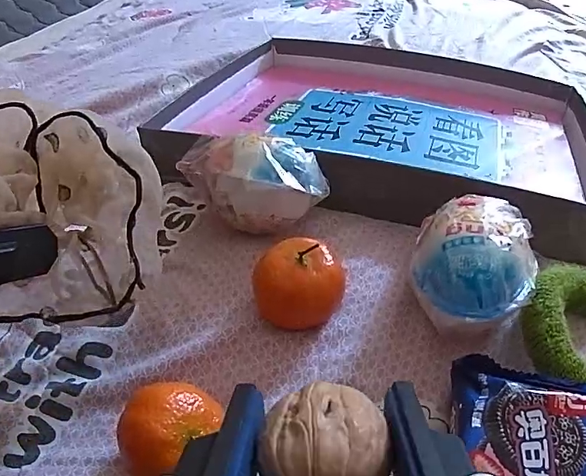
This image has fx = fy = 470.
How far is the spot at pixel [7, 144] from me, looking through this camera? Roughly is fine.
0.15 m
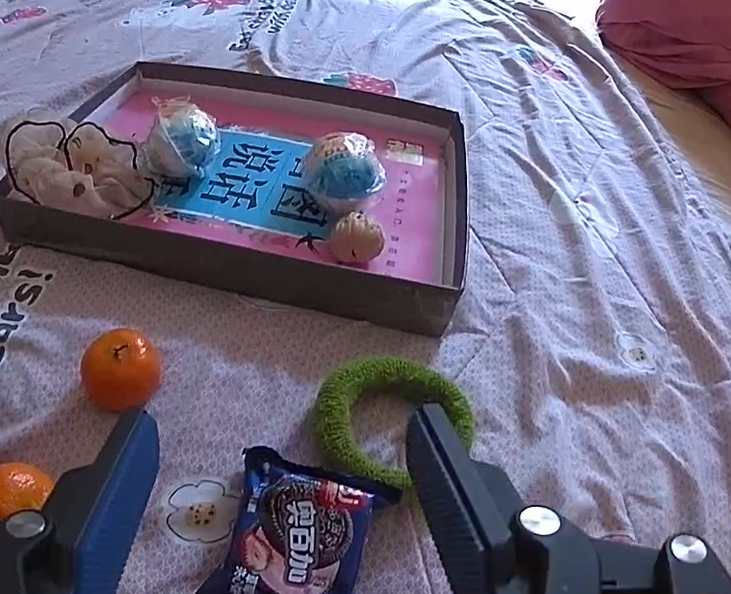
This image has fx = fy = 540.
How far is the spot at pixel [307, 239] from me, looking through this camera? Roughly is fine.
0.34 m
